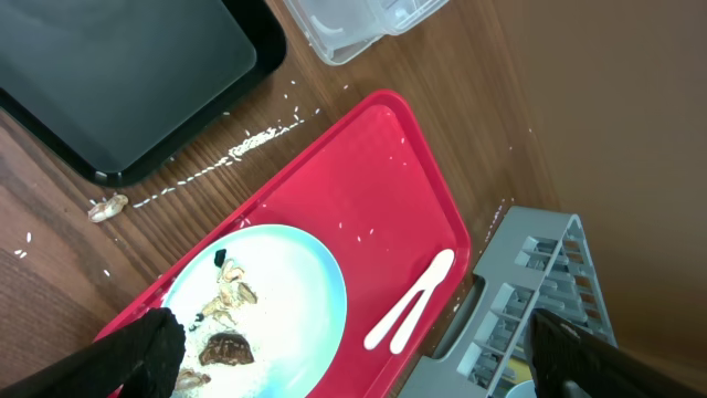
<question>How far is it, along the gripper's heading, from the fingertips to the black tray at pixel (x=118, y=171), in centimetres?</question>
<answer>~17.6 centimetres</answer>
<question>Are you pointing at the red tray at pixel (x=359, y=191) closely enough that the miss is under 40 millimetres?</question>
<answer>no</answer>
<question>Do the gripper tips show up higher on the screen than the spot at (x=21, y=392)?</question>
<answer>yes</answer>
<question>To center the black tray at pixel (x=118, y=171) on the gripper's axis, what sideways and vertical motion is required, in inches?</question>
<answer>left by 6.9 inches and down by 1.0 inches</answer>
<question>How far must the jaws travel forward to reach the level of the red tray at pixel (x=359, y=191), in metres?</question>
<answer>~0.300 metres</answer>
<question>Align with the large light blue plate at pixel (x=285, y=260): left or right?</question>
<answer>left</answer>
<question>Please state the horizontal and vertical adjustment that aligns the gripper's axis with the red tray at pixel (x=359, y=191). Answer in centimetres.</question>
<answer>right by 0.7 centimetres and down by 9.9 centimetres</answer>
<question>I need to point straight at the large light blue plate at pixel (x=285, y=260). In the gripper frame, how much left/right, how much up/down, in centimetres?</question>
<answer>left by 6.5 centimetres and down by 13.2 centimetres</answer>
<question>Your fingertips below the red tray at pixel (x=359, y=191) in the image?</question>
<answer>yes</answer>
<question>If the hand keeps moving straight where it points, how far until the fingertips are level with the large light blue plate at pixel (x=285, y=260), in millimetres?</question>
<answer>~213 millimetres</answer>
